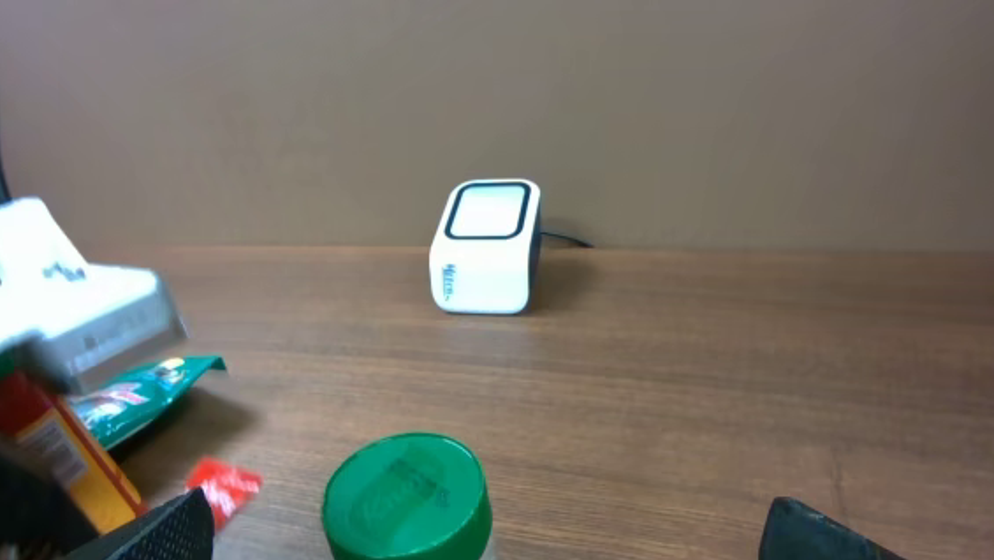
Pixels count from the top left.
Operator: If a background remover erased everything farther away than the nearer of the barcode @ (44, 441) and the green packet @ (115, 411), would the barcode @ (44, 441) be erased?
Robot: No.
Operator: In a photo editor, should I drag the green packet @ (115, 411) right or left to bring it horizontally closer to the jar lid @ (409, 511)?
Robot: Right.
Operator: If you stood where the camera is, facing the same way, which way, left or right, would you turn your head to look straight at the green packet @ (115, 411)?
Robot: Left.
Operator: If some code reports x(the barcode @ (44, 441)) < x(the jar lid @ (409, 511)) for this photo, which way across the image, right or left, does its x-axis run?
Robot: Right.
Operator: To measure how far the barcode @ (44, 441) is from the gripper, holding the tape's zero end at the gripper, which way would the tape run as seen from the camera, left or right?
Robot: Left.
Operator: If y counts upward from the bottom of the image, does max(y of the jar lid @ (409, 511), y of the green packet @ (115, 411)) equal the y of the jar lid @ (409, 511)?
Robot: No.
